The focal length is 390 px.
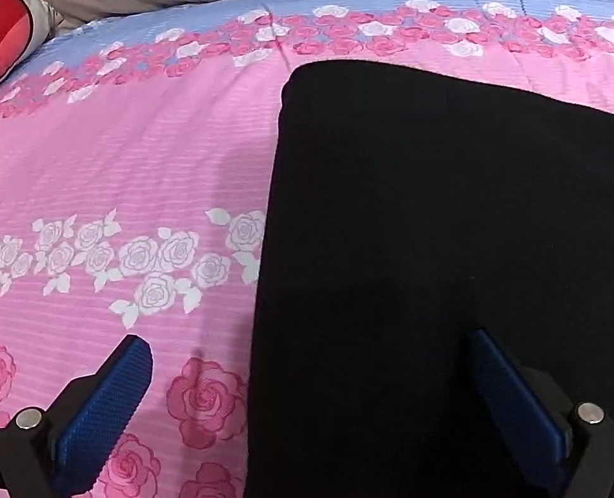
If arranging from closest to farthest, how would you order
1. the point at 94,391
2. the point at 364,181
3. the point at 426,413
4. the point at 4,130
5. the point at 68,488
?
1. the point at 68,488
2. the point at 94,391
3. the point at 426,413
4. the point at 364,181
5. the point at 4,130

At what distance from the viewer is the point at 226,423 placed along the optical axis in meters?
0.147

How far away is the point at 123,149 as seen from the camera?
0.878 feet

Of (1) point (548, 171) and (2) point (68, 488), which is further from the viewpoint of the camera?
(1) point (548, 171)

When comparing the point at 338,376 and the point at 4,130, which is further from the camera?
the point at 4,130

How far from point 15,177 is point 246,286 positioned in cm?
26.4

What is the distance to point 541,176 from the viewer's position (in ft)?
0.461

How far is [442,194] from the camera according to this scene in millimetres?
143

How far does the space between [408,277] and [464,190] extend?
1.74 inches

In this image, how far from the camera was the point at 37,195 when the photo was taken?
0.253m

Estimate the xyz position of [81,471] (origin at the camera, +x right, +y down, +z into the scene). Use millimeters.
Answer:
(-49, 50, 65)

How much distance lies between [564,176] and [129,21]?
575 millimetres

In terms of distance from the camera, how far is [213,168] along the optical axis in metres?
0.238

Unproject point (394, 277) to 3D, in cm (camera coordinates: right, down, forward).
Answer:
(2.9, 1.0, 12.9)

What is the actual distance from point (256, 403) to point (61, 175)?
25.5cm

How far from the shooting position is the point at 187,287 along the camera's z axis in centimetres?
18.7

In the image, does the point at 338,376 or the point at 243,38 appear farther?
the point at 243,38

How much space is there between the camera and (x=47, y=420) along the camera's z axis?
0.065m

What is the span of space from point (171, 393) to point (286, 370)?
7.0 cm

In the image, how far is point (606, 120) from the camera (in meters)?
0.153

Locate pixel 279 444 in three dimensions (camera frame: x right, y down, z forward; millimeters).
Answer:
(-8, 58, 106)

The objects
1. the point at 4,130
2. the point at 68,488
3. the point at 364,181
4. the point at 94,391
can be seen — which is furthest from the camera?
the point at 4,130

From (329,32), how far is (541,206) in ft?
0.952
